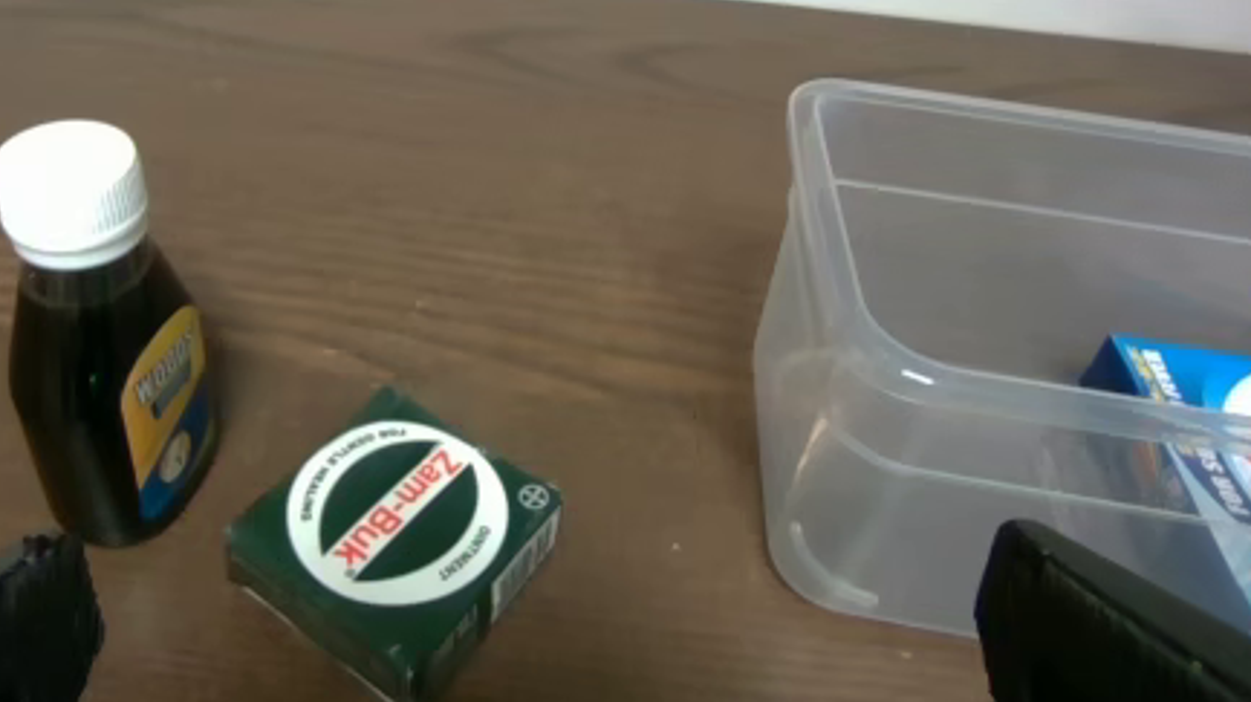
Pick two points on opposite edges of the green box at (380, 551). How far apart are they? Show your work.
Real size ≈ 6.3 cm
Edge pixels: (313, 638), (466, 442)
Apparent size = √((466 − 313)² + (638 − 442)²) = 249 px
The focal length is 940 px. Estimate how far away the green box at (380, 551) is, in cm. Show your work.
Depth = focal length × real size ÷ apparent size = 940 × 6.3 ÷ 249 = 23.8 cm
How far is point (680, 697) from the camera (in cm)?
23.4
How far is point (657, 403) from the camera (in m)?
0.313
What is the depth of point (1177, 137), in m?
0.293
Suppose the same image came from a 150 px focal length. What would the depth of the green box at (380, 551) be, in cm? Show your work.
Depth = focal length × real size ÷ apparent size = 150 × 6.3 ÷ 249 = 3.8 cm
